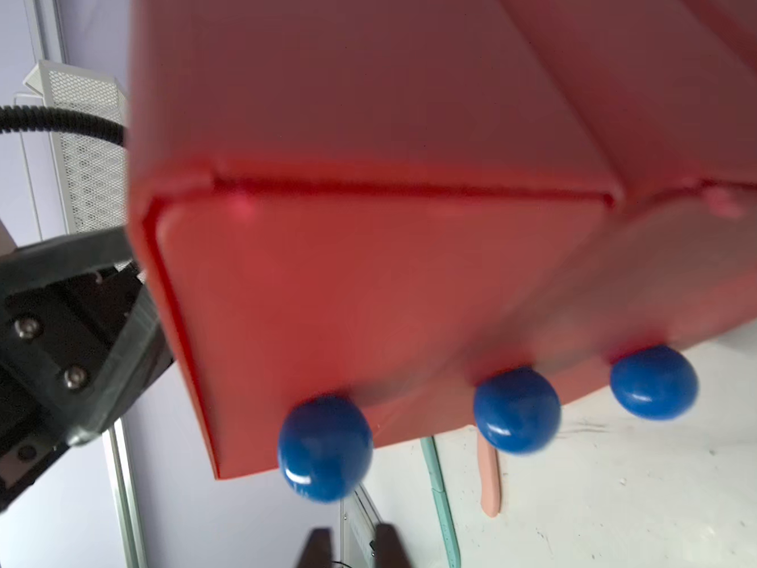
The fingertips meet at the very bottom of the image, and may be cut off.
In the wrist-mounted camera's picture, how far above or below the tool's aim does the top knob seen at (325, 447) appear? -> up 8 mm
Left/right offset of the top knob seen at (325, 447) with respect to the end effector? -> left 7 mm
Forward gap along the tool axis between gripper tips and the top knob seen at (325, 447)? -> 24 mm
